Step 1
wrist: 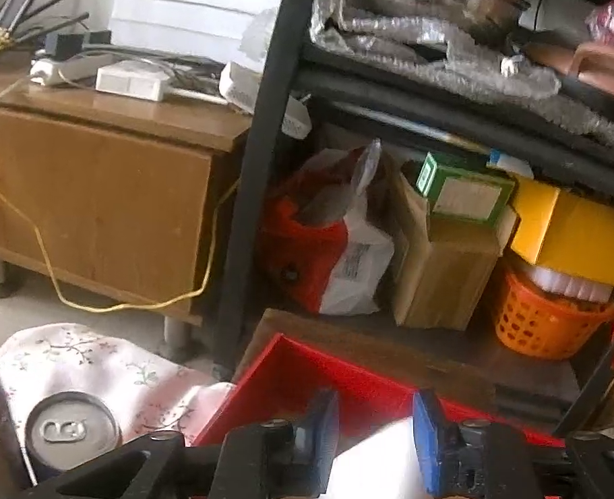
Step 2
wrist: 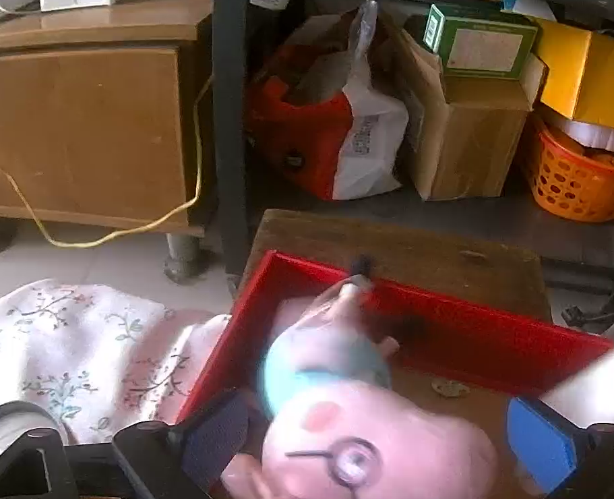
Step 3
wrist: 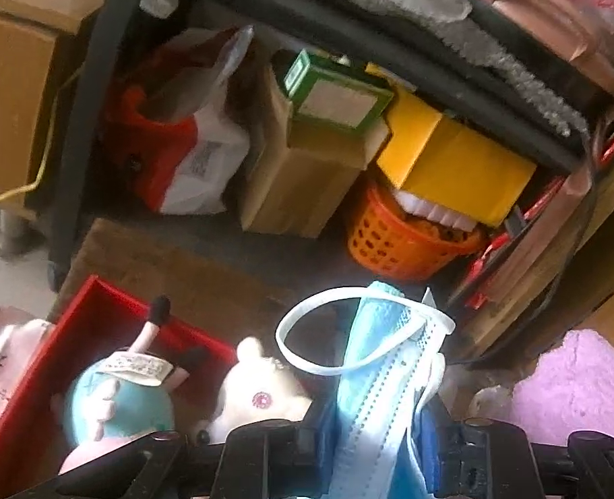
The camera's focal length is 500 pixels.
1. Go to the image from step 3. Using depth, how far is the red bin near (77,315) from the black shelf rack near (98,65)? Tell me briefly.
Roughly 11.0 in in a straight line.
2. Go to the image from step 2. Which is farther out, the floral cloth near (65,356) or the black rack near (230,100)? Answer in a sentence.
The black rack is further away.
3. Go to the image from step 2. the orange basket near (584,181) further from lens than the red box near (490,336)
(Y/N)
Y
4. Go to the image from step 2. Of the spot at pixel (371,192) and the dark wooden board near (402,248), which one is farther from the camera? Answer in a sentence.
The spot at pixel (371,192) is further.
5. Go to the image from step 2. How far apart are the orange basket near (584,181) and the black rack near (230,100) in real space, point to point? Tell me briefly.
About 18.6 in, straight-line.
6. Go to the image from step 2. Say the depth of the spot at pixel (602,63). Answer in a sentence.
It's about 18.7 in away.
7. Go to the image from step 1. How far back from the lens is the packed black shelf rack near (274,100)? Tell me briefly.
Looks like 21.5 in.
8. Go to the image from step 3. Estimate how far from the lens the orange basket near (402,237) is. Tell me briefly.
Roughly 29.0 in from the viewpoint.
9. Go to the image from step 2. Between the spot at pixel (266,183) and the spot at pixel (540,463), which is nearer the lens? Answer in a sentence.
It looks like the spot at pixel (540,463) is nearer.
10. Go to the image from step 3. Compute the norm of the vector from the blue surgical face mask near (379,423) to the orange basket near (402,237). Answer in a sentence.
It comes to 24.8 in.
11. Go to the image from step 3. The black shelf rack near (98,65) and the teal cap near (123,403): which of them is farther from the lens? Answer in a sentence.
The black shelf rack is further away.
